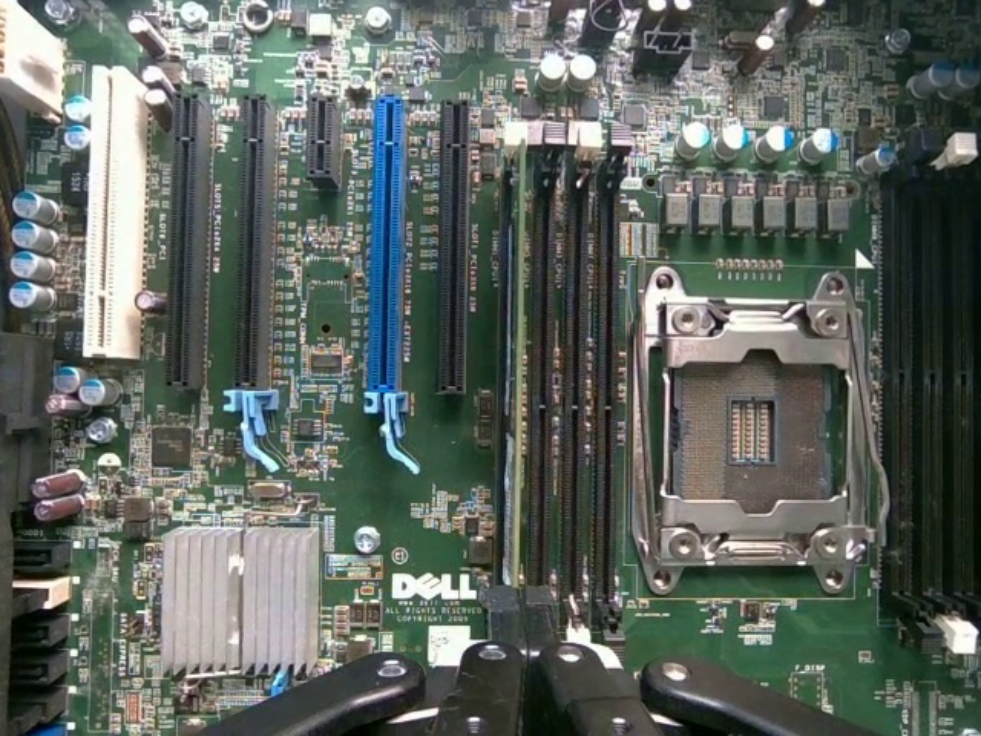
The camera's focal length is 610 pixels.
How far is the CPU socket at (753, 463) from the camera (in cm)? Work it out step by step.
Physical span ≈ 8.3 cm
Edge pixels: (752, 564), (755, 299)
Apparent span = √((755 − 752)² + (564 − 299)²) = 265 px
Distance = focal length × physical span / apparent span = 610 × 8.3 / 265 = 19.1 cm
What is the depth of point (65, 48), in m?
0.190
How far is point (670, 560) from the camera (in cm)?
18.7
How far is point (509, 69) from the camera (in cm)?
19.5
